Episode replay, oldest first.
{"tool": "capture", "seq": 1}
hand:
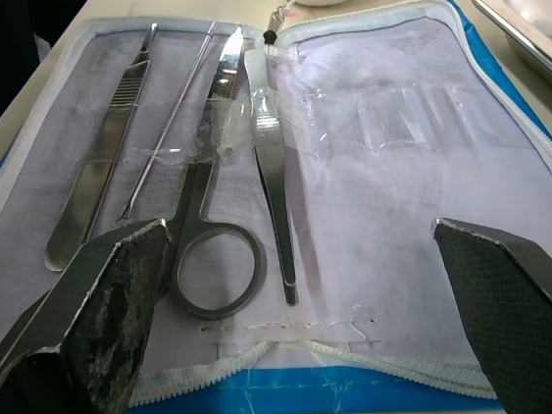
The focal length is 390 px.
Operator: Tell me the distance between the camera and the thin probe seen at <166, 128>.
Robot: 12.7 centimetres
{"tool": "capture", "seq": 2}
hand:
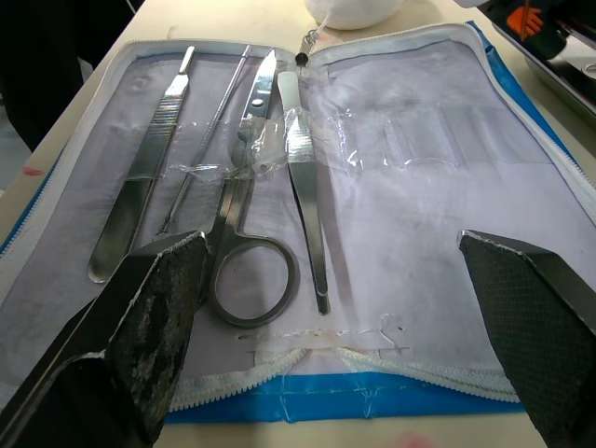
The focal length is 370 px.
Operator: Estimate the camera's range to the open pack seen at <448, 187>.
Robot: 11.0 centimetres
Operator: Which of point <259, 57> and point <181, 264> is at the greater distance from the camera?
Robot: point <259, 57>
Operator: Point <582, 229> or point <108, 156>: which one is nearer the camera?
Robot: point <582, 229>
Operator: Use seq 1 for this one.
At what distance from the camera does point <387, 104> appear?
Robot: 12.7 centimetres
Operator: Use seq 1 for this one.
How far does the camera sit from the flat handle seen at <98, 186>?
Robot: 11.2 centimetres
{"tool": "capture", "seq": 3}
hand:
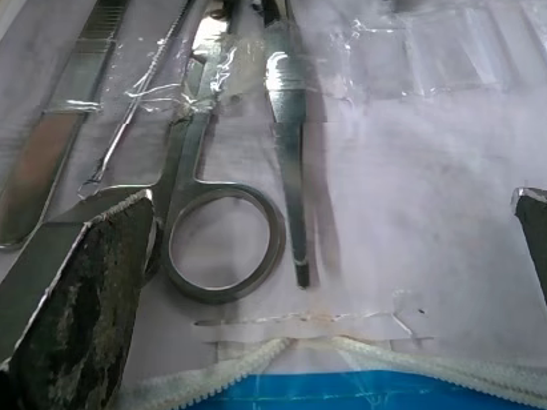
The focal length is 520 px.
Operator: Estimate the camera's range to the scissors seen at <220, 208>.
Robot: 10.3 centimetres
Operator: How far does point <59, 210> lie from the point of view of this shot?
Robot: 10.6 centimetres
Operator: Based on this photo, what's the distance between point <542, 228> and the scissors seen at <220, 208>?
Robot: 5.9 centimetres
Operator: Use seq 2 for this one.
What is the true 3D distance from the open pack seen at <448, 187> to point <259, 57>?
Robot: 10.8 centimetres
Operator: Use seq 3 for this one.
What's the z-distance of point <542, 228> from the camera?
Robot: 8.8 centimetres
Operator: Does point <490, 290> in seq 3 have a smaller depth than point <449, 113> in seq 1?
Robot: yep
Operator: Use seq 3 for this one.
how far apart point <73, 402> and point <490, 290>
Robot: 6.6 centimetres
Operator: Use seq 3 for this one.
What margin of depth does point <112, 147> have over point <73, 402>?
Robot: 4.9 centimetres
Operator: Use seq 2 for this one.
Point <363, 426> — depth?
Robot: 7.7 centimetres
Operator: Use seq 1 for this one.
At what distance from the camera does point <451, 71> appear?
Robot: 14.0 centimetres
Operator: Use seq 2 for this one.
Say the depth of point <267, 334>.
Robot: 8.5 centimetres
